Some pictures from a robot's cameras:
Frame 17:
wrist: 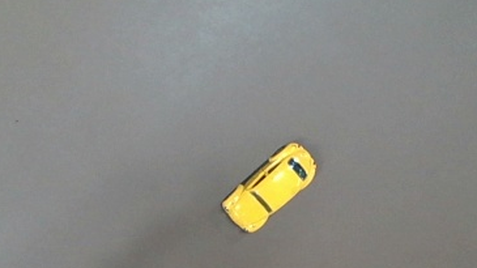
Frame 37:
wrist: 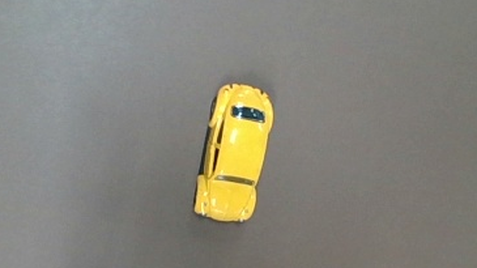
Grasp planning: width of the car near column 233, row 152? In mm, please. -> 46 millimeters
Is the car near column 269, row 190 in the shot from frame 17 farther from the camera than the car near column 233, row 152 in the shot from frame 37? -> yes
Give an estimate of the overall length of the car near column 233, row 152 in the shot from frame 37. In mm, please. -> 106 millimeters
